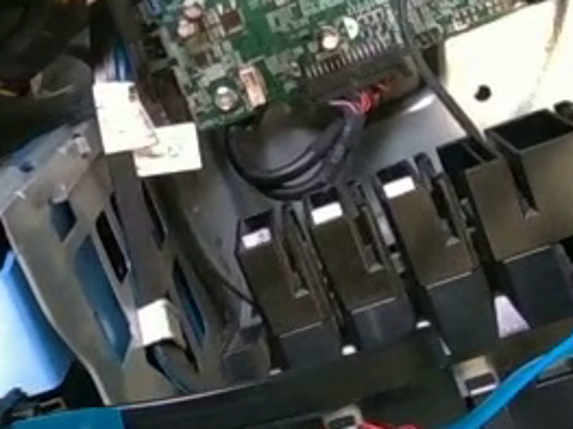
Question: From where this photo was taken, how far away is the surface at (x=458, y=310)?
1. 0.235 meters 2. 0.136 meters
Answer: 1. 0.235 meters

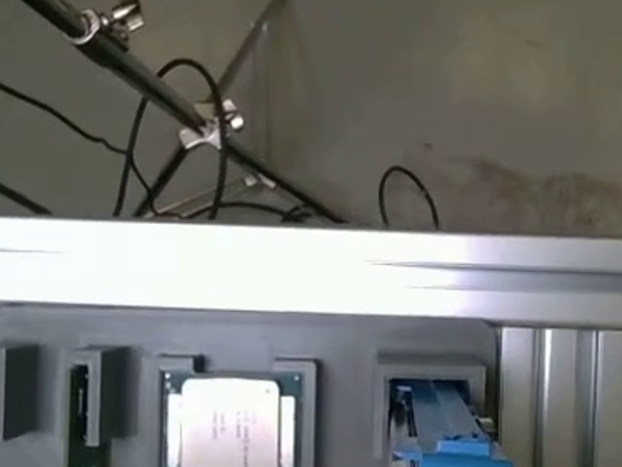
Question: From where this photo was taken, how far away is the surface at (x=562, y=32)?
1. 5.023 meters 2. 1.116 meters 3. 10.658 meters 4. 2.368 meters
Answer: 2. 1.116 meters

